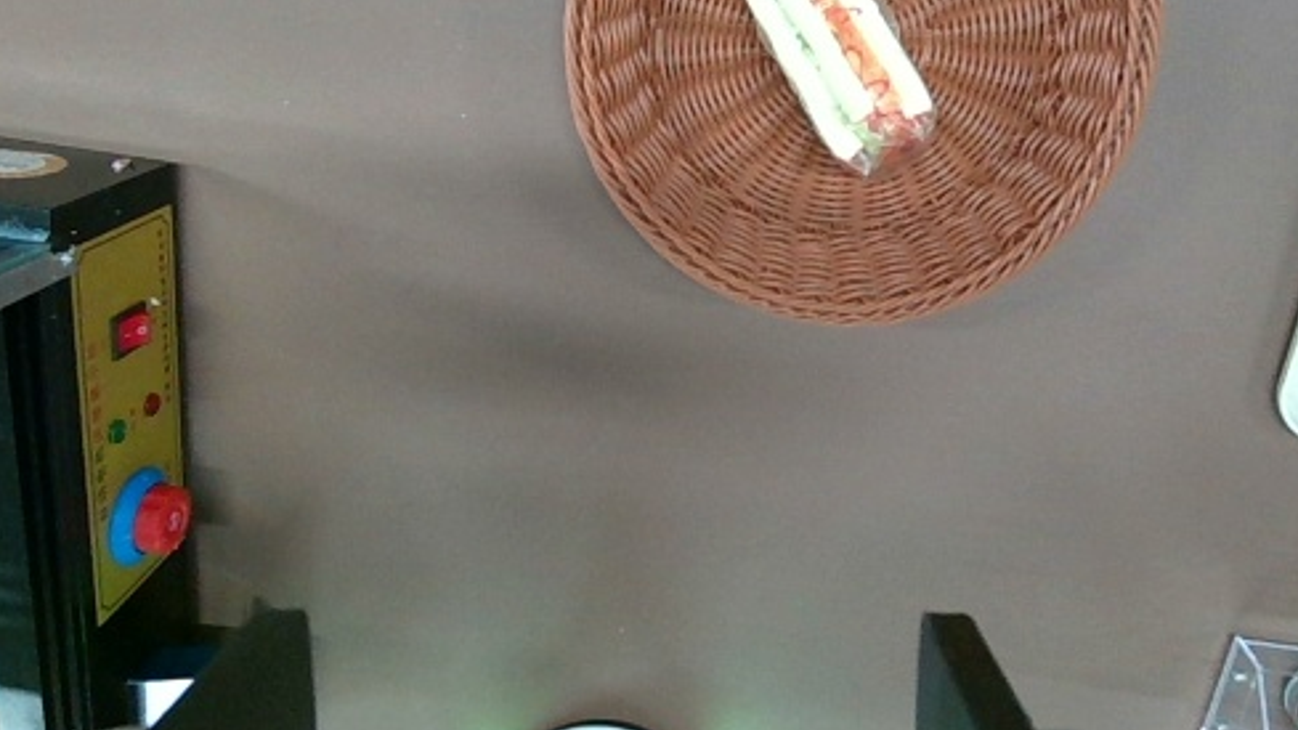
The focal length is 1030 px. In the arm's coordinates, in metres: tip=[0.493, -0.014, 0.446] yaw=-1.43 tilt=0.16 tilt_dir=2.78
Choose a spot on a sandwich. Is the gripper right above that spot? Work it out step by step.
Sandwich: at (829, 27)
Where the gripper would land: (731, 159)
Error right in the picture ~ 0.048 m
Error up in the picture ~ 0.076 m
Picture right, in the arm's axes = (cos(yaw), sin(yaw)) = (cos(-1.43), sin(-1.43)) = (0.140, -0.990)
Picture up, in the arm's axes = (-sin(yaw), cos(yaw)) = (0.990, 0.140)
Move = error right * picture right + error up * picture up = 0.048 * (0.140, -0.990) + 0.076 * (0.990, 0.140) = (0.082, -0.037) m
Goal = tip + move = (0.493, -0.014) + (0.082, -0.037) = (0.575, -0.051) m
Distance to move = sqrt(0.082**2 + (-0.037)**2) = 0.090 m
Lined up (within 0.02 m)? 0.090 >= 0.02, so no
